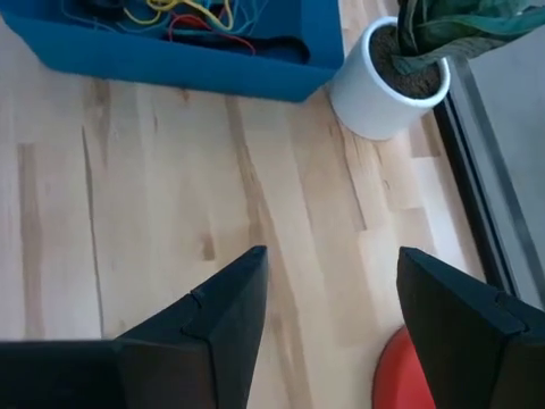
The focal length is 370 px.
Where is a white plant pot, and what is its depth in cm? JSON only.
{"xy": [376, 111], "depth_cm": 34.4}
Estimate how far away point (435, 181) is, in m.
0.405
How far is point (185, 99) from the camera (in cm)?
33.1
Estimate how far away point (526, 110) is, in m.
2.025
